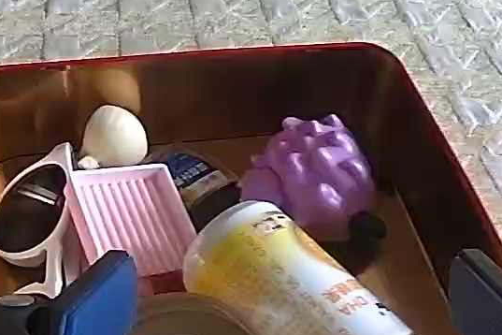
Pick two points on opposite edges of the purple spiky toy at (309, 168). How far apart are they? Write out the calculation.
Real span: about 4.7 cm
Endpoints: (265, 145), (373, 203)
Apparent span = sqrt((373 - 265)^2 + (203 - 145)^2) = 123 px
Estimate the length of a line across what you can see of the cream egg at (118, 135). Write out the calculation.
Real span: about 2.7 cm
Endpoints: (82, 138), (146, 134)
Apparent span = sqrt((146 - 82)^2 + (138 - 134)^2) = 64 px
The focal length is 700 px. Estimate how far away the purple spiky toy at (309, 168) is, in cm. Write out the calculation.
Distance = focal length * real span / apparent span = 700 * 4.7 / 123 = 26.7 cm
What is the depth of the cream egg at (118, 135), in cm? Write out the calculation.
Distance = focal length * real span / apparent span = 700 * 2.7 / 64 = 29.5 cm
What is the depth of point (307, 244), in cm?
23.4
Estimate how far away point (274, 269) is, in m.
0.222
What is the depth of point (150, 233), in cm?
25.4
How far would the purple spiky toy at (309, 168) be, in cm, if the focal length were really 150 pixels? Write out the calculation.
Distance = focal length * real span / apparent span = 150 * 4.7 / 123 = 5.7 cm
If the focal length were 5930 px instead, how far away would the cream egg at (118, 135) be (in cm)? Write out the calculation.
Distance = focal length * real span / apparent span = 5930 * 2.7 / 64 = 250.2 cm
